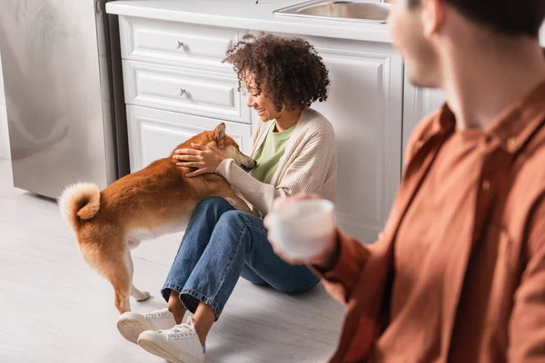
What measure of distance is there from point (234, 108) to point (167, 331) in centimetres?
101

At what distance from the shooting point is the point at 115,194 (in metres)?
2.28

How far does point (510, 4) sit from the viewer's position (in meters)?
0.84

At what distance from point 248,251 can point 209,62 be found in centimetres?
89

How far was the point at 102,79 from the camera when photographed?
10.2 ft

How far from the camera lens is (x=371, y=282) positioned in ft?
3.37

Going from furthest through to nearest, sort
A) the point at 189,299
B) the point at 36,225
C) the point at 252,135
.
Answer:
1. the point at 36,225
2. the point at 252,135
3. the point at 189,299

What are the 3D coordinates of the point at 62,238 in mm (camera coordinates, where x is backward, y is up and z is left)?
(-3031, -212, 785)

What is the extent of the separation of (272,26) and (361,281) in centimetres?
177

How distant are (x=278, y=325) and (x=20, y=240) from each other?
1162 mm

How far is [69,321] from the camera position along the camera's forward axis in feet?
8.04

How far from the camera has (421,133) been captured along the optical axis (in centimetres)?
106

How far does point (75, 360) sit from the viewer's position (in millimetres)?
2252

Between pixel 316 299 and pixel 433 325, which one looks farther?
pixel 316 299

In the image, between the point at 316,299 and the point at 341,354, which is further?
the point at 316,299

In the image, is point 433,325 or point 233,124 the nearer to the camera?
point 433,325

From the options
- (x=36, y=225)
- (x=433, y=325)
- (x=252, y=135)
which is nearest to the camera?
(x=433, y=325)

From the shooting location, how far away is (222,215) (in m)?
2.27

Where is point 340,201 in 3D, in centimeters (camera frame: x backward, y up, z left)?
(-279, -7, -23)

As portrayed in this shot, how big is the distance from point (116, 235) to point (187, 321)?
311 mm

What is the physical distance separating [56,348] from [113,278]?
263mm

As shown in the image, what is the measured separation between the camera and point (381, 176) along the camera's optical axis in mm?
2684

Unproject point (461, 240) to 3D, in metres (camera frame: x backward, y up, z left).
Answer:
(-0.90, -0.06, -0.21)
